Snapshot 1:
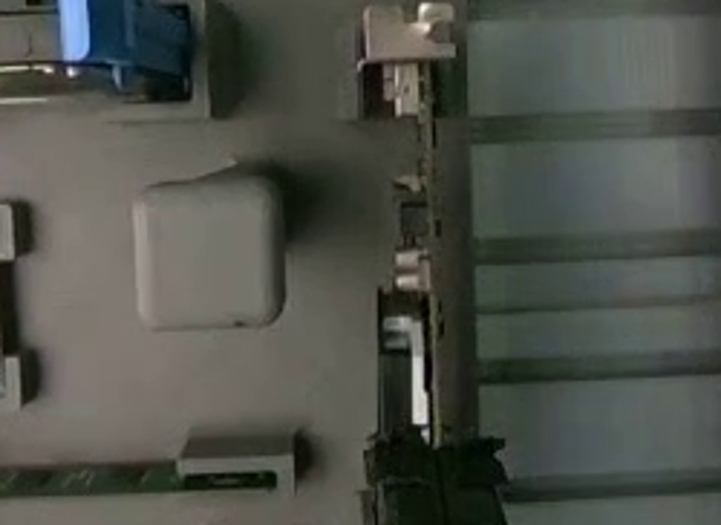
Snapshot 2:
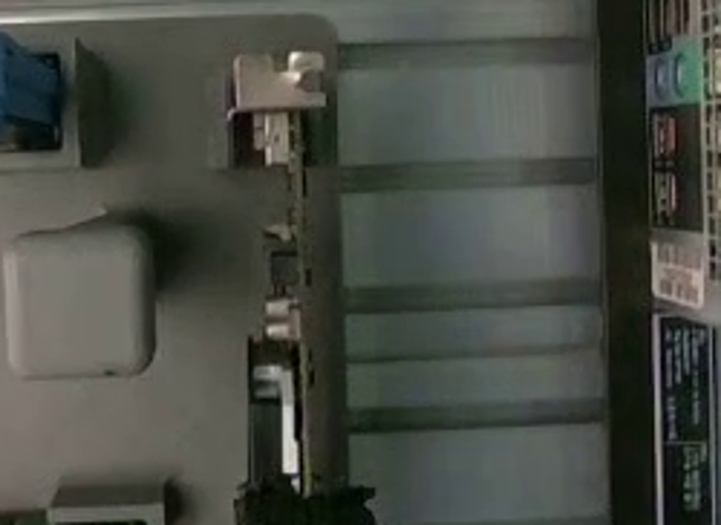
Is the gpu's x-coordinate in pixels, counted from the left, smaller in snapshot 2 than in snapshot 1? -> Yes.
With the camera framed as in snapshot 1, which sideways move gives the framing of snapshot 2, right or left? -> Right.
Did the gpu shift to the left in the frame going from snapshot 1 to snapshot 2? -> Yes.
